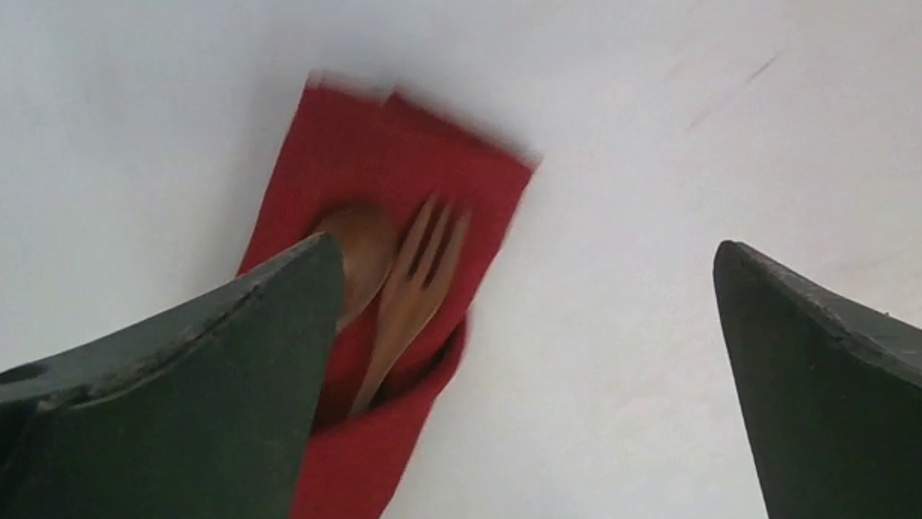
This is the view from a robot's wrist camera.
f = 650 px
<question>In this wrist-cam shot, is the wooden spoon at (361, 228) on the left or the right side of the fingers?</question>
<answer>left</answer>
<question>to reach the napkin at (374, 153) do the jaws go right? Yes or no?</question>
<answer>No</answer>
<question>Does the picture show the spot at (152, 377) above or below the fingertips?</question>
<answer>Below</answer>
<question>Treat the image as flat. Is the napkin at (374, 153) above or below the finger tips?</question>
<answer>Above</answer>
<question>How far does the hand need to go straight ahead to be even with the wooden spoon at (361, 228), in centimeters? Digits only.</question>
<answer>5.5</answer>
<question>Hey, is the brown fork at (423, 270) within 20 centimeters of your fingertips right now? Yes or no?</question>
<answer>Yes</answer>
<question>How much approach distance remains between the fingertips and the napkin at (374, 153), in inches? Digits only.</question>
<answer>3.0</answer>
